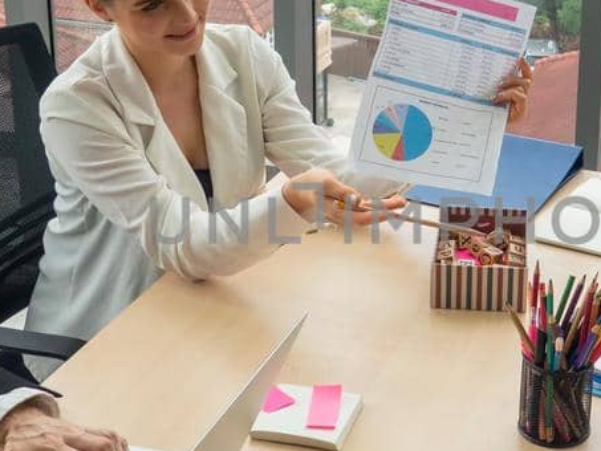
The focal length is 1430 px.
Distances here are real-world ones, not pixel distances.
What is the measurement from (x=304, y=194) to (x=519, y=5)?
17.9 inches

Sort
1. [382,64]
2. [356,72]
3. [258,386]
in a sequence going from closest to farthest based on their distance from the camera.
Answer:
1. [258,386]
2. [382,64]
3. [356,72]

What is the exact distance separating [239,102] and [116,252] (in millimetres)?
391

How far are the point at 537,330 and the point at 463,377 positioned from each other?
25 cm

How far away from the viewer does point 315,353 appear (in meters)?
1.99

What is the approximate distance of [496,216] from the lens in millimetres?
2201

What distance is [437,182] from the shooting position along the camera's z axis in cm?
231

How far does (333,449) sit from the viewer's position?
5.68 feet

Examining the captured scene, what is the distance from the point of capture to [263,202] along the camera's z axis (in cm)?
233

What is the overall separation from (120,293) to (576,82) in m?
1.59

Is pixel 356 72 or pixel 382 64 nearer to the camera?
pixel 382 64

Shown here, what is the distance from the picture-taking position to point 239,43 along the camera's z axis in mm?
2656

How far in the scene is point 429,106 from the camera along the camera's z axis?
90.2 inches

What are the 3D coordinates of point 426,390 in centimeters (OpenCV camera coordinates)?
(17, 22, 188)

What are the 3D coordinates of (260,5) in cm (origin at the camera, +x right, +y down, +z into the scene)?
(-10, -60, 392)

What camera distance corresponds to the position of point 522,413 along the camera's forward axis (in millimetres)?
1756

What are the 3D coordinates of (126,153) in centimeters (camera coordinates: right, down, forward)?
(-28, -12, 237)

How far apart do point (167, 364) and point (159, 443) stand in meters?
0.22

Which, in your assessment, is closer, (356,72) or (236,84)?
(236,84)

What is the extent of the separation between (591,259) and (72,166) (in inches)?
33.7

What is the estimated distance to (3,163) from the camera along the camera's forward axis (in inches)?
102

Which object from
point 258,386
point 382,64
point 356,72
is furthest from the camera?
point 356,72
